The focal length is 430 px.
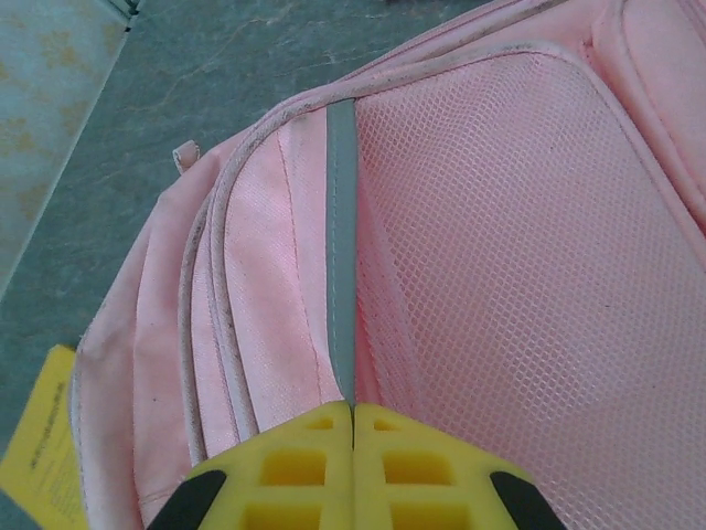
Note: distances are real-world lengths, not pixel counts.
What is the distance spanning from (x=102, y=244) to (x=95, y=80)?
0.33 m

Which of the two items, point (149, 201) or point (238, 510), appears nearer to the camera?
point (238, 510)

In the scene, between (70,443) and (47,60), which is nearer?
(70,443)

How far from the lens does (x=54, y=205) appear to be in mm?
560

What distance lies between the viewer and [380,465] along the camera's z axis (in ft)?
0.22

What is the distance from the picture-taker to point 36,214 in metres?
0.59

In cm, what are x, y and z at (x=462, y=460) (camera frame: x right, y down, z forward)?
(1.7, 3.1, 6.7)

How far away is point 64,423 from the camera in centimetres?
41.7

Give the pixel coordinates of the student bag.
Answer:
(496, 254)

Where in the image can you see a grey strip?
(343, 243)

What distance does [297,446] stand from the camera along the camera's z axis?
0.07 metres

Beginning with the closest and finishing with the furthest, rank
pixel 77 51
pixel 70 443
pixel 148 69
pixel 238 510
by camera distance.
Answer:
pixel 238 510 < pixel 70 443 < pixel 148 69 < pixel 77 51

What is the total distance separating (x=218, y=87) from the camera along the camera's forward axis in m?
0.48

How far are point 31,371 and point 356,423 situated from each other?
21.87 inches

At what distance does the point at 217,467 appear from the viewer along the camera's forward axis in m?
0.07

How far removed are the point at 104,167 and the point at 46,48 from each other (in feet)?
0.75

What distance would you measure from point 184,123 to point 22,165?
30.9 centimetres

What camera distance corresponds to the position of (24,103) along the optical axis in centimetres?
59.7

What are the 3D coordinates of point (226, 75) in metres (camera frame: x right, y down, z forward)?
(-0.147, -0.209, 0.482)
